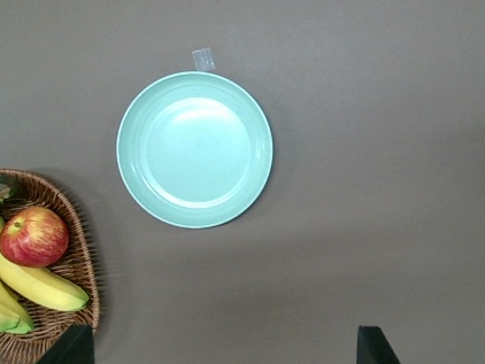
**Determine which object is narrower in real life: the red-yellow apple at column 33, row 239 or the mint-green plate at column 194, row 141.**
red-yellow apple

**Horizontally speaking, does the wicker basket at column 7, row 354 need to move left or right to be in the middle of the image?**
right

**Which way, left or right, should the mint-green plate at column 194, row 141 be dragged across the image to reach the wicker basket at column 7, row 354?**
left

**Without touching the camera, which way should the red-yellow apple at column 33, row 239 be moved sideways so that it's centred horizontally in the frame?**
right

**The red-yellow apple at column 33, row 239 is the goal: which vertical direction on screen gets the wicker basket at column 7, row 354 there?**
up

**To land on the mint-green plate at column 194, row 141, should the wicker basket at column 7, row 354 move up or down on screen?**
up

